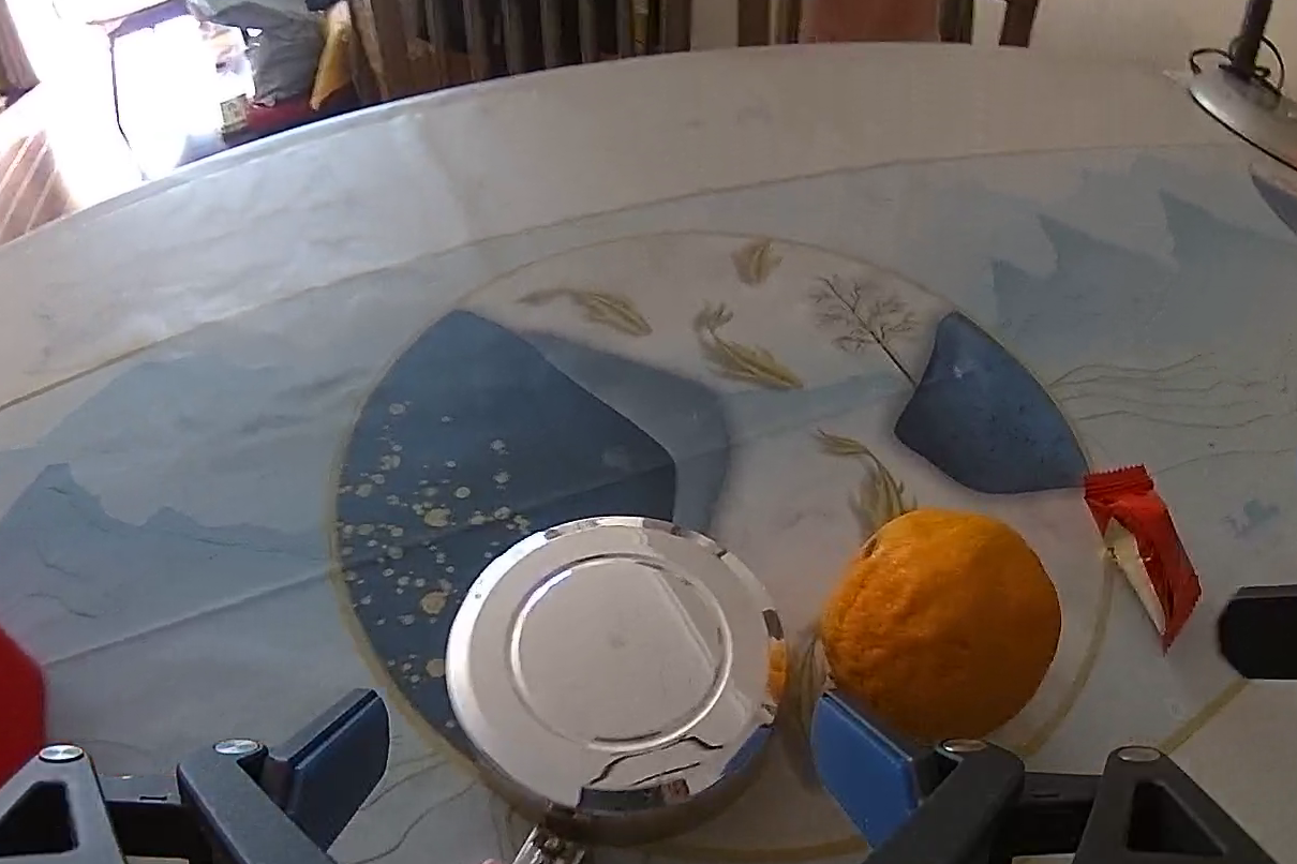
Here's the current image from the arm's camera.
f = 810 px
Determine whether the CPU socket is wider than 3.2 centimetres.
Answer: Not in the image.
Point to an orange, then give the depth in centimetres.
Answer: (943,638), 15 centimetres
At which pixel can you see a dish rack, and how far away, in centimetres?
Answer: Can't see any dish rack.
